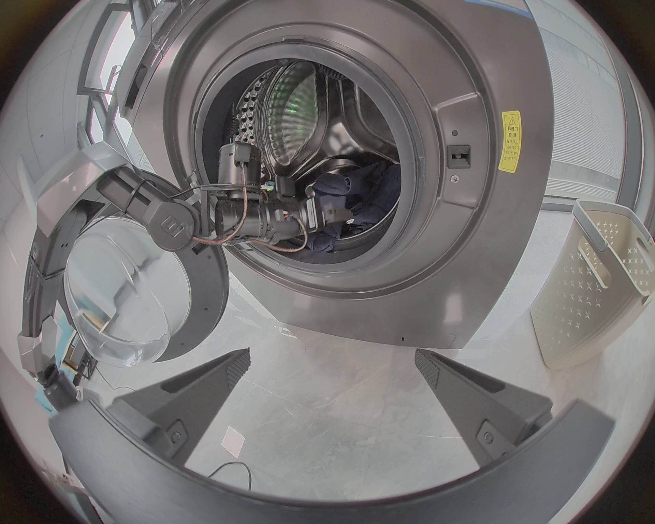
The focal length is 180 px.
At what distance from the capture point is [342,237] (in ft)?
1.09

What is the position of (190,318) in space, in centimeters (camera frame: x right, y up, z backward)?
(-30.4, -12.7, -32.0)

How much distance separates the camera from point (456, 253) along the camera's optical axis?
0.608ft

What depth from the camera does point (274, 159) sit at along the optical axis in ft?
1.62

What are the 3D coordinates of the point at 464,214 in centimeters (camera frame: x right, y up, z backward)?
(14.2, 4.9, -15.3)

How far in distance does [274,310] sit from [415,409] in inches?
19.00

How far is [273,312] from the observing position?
564 mm

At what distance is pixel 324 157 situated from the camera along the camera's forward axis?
42.7 cm

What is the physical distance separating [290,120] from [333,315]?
20.56 inches

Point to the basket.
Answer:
(593, 286)

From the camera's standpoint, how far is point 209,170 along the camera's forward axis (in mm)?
224

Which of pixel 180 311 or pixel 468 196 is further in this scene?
pixel 180 311

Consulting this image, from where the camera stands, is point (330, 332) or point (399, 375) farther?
point (330, 332)

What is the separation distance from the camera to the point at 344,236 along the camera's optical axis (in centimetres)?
33.2

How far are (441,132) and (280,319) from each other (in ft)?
2.10

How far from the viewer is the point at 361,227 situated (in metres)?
0.35

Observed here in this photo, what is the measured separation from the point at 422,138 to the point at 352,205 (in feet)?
0.81

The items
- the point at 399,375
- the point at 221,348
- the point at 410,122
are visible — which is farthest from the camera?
the point at 221,348
